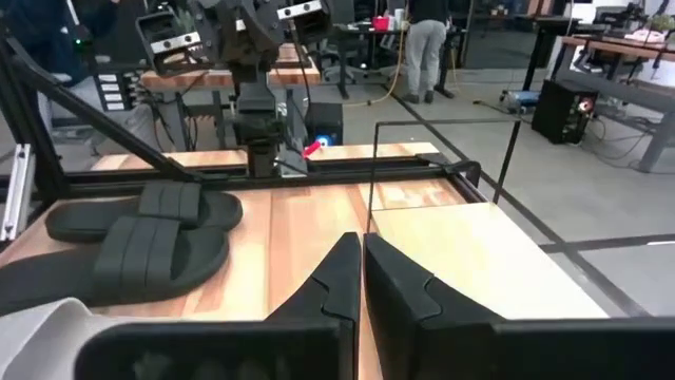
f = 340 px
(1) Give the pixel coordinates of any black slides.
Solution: (138, 238)
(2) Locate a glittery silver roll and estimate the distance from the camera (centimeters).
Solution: I can't see the glittery silver roll here.
